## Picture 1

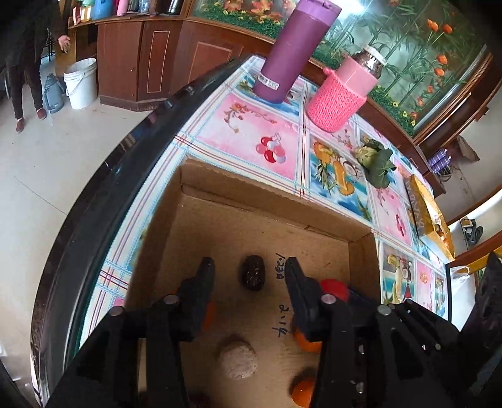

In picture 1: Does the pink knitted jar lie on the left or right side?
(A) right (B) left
(A) right
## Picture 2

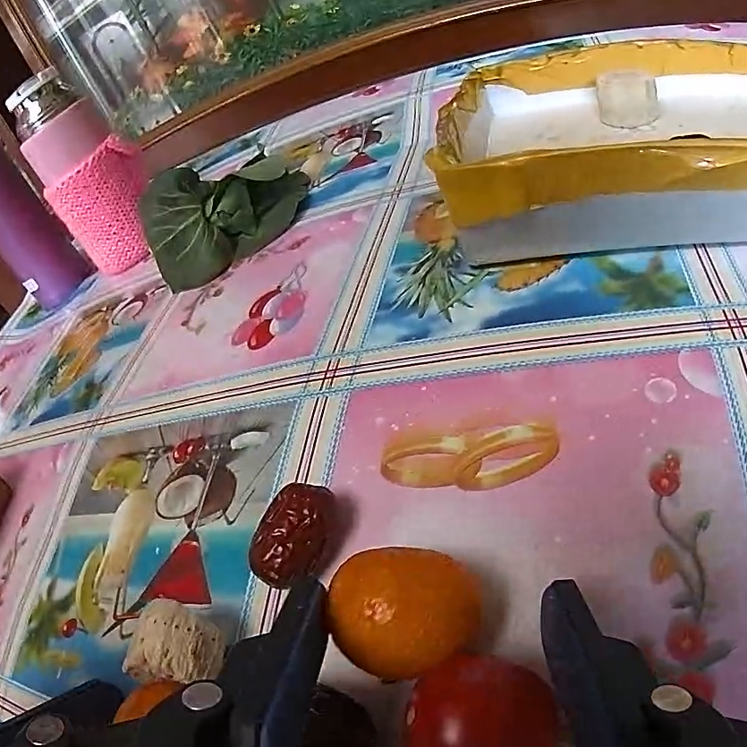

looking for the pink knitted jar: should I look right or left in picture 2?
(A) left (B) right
(A) left
